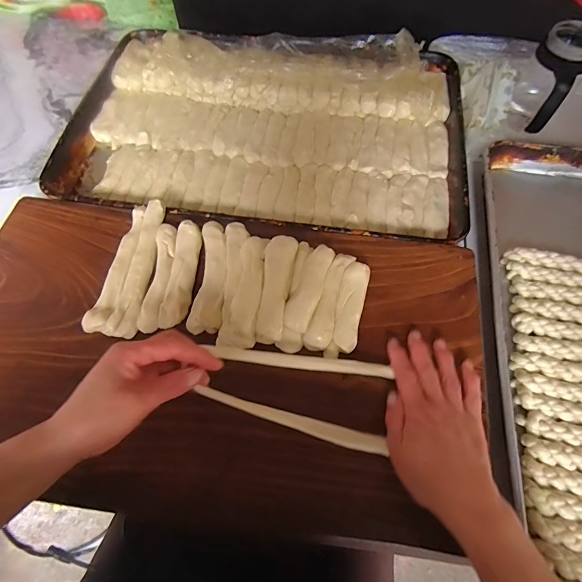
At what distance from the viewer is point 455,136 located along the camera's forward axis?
0.58 metres

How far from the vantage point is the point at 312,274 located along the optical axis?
42.8cm

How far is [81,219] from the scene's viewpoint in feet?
1.61

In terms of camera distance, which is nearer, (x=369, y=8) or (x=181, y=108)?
(x=181, y=108)

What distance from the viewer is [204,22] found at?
737 millimetres

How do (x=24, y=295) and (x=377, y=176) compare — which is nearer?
(x=24, y=295)

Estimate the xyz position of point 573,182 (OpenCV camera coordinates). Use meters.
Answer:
(0.446, -0.172, 0.585)

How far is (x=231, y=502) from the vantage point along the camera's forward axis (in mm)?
375

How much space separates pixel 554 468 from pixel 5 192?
82.1 cm

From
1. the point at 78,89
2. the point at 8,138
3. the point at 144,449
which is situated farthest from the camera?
the point at 78,89

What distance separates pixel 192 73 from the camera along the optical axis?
2.086ft

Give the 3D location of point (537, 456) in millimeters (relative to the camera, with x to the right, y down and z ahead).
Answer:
(256, 172, 385)

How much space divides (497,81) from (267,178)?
0.39 metres

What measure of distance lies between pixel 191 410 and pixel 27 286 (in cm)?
26.5

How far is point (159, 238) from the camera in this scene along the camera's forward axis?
18.29 inches

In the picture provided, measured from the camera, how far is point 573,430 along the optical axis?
39.8cm

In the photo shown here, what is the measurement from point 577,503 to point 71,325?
0.56 m

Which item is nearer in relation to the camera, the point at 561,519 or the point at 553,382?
the point at 561,519

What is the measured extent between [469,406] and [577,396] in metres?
0.16

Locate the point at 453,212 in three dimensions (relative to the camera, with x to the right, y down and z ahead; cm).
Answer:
(23.2, -11.3, 53.1)

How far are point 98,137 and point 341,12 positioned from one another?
50.1cm

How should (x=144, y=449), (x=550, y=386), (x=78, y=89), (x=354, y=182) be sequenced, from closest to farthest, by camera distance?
(x=144, y=449) → (x=550, y=386) → (x=354, y=182) → (x=78, y=89)

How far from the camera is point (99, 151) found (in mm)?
608
